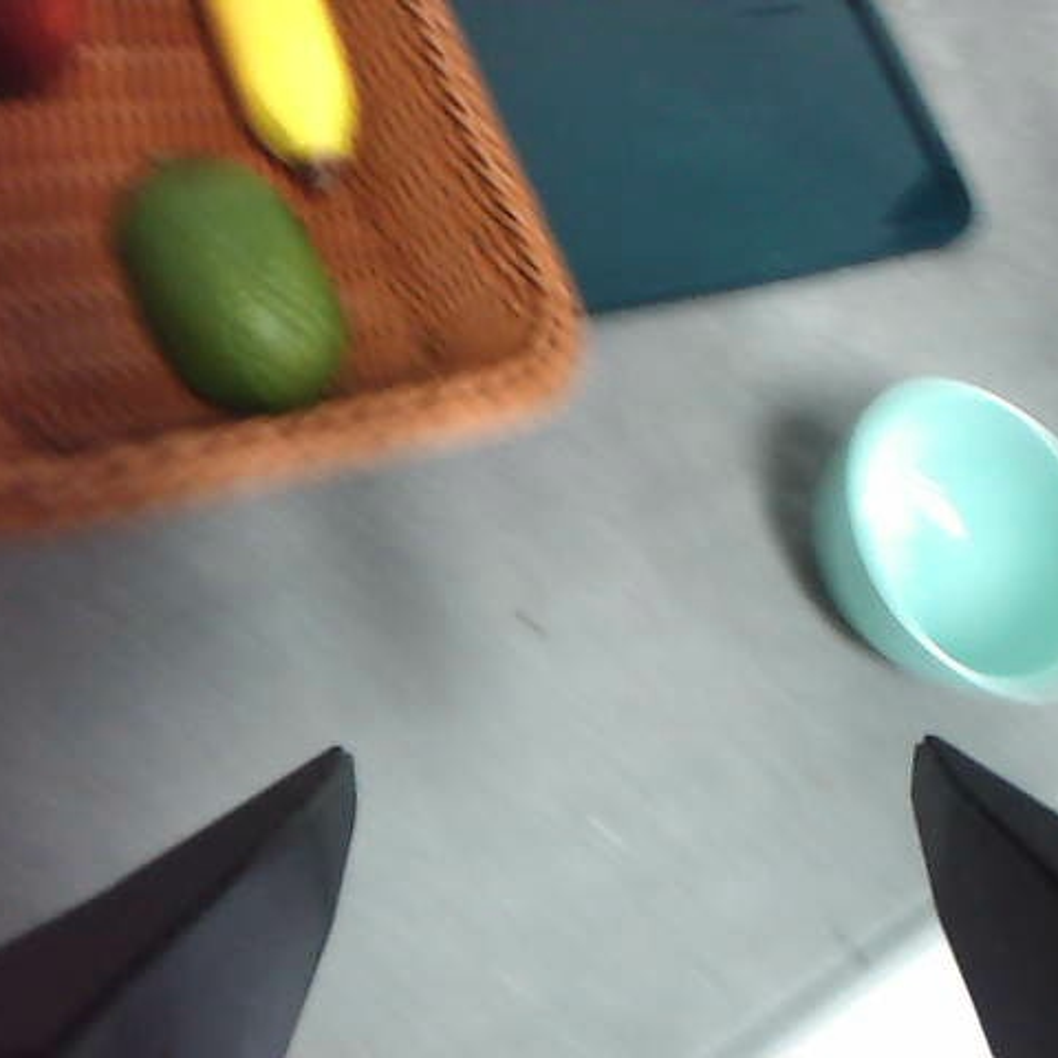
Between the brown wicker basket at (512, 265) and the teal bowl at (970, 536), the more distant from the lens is the teal bowl.
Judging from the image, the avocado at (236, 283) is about 7.9 cm long.
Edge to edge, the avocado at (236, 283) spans 5.2 cm.
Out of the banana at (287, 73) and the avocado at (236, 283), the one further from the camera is the banana.
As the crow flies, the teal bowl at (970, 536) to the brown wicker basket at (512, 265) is 23.4 cm.
